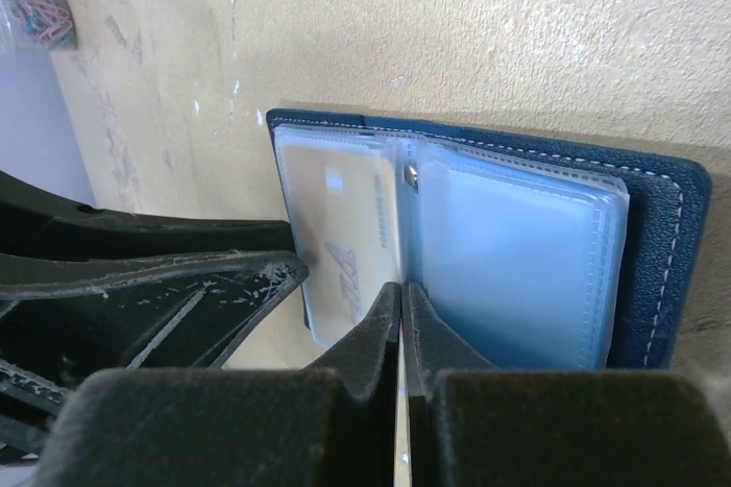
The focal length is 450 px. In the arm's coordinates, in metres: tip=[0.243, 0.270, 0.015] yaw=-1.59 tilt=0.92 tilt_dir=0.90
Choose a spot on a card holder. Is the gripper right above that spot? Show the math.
Card holder: pixel (501, 216)
Going straight down, the gripper lands at: (418, 282)
Error right in the image ≈ 0.037 m
Error up in the image ≈ 0.036 m
Image right, in the arm's axes = (cos(yaw), sin(yaw)) = (cos(-1.59), sin(-1.59)) = (-0.019, -1.000)
Image up, in the arm's axes = (-sin(yaw), cos(yaw)) = (1.000, -0.019)
Move = error right × image right + error up × image up = 0.037 × (-0.019, -1.000) + 0.036 × (1.000, -0.019) = (0.035, -0.038) m
Target = tip + move = (0.243, 0.270) + (0.035, -0.038) = (0.278, 0.232) m
Length of the move = √(0.035² + (-0.038)²) = 0.052 m
Lined up (within 0.02 m)? 0.052 ≥ 0.02, so no
